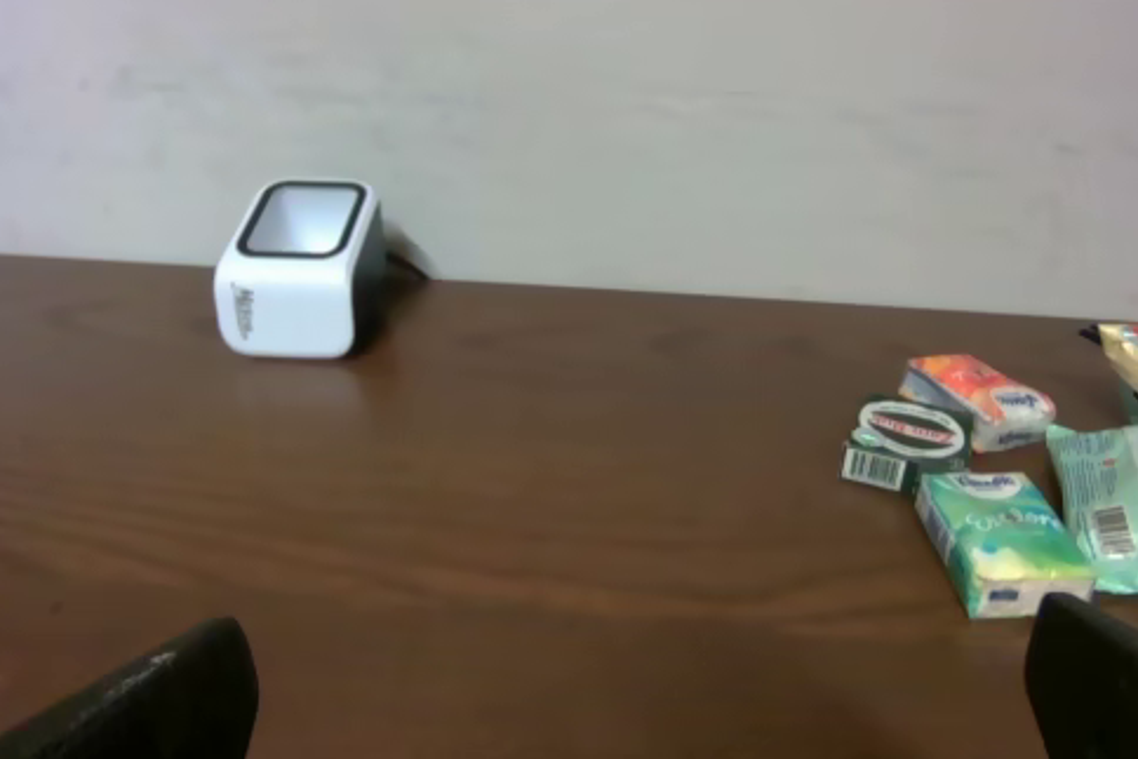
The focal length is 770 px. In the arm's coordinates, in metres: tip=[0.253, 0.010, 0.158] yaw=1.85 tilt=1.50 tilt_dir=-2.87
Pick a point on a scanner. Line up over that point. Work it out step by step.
Scanner: pixel (302, 266)
Going straight down, the gripper lands: below the image
Gap right in the image ≈ -0.199 m
Gap up in the image ≈ 0.390 m
Image right, in the arm's axes = (cos(yaw), sin(yaw)) = (cos(1.85), sin(1.85)) = (-0.276, 0.961)
Image up, in the arm's axes = (-sin(yaw), cos(yaw)) = (-0.961, -0.276)
Move = gap right × image right + gap up × image up = -0.199 × (-0.276, 0.961) + 0.390 × (-0.961, -0.276) = (-0.320, -0.299) m
Target = tip + move = (0.253, 0.010) + (-0.320, -0.299) = (-0.067, -0.289) m
Length of the move = √((-0.320)² + (-0.299)²) = 0.438 m
Lined up to begin with (within 0.02 m)? 0.438 ≥ 0.02, so no
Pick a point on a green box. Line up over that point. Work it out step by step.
Green box: pixel (1007, 543)
Going straight down, the gripper lands: below the image
Gap right in the image ≈ 0.171 m
Gap up in the image ≈ 0.195 m
Image right, in the arm's axes = (cos(yaw), sin(yaw)) = (cos(1.85), sin(1.85)) = (-0.276, 0.961)
Image up, in the arm's axes = (-sin(yaw), cos(yaw)) = (-0.961, -0.276)
Move = gap right × image right + gap up × image up = 0.171 × (-0.276, 0.961) + 0.195 × (-0.961, -0.276) = (-0.235, 0.111) m
Target = tip + move = (0.253, 0.010) + (-0.235, 0.111) = (0.018, 0.121) m
Length of the move = √((-0.235)² + 0.111²) = 0.260 m
Lined up to begin with (within 0.02 m)? 0.260 ≥ 0.02, so no
